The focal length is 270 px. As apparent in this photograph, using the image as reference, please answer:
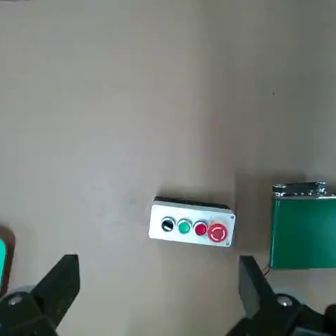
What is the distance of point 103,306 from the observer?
64.6cm

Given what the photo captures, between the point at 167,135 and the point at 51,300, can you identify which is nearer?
the point at 51,300

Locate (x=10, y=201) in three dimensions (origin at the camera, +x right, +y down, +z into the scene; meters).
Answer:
(-0.351, 0.074, 0.612)

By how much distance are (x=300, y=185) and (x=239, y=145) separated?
0.15m

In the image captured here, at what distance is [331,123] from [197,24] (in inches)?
14.01

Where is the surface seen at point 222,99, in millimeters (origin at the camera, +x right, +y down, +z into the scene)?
(117, -147, 576)

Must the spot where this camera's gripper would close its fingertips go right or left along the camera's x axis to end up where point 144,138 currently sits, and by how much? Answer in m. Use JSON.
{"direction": "left", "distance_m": 0.046}

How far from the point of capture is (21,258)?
631 mm

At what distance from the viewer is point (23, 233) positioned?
2.042ft

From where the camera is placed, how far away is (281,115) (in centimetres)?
58.0

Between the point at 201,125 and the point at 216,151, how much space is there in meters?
0.07

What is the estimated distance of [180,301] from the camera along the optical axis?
2.108 ft

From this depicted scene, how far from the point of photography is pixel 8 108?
584mm

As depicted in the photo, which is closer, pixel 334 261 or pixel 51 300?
pixel 51 300

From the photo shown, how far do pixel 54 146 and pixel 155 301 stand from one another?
42.8 cm

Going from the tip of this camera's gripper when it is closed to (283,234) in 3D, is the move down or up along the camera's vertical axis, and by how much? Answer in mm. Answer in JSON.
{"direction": "down", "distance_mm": 86}

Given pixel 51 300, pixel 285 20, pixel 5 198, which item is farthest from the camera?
pixel 5 198

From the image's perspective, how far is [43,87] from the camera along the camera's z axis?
1.893 ft

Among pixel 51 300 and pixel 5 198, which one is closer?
pixel 51 300

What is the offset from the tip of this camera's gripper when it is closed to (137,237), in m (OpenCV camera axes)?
(-0.065, 0.107, 0.466)

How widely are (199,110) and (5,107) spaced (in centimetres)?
41.0

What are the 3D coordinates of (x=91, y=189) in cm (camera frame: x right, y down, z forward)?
(-16.9, 4.7, 60.7)

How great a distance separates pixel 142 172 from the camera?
23.62 inches

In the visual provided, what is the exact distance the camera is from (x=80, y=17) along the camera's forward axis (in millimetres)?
556

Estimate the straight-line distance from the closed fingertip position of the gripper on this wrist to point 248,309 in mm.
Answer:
56

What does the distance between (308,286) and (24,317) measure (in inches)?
27.86

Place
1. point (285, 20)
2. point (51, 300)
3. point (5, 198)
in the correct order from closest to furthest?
1. point (51, 300)
2. point (285, 20)
3. point (5, 198)
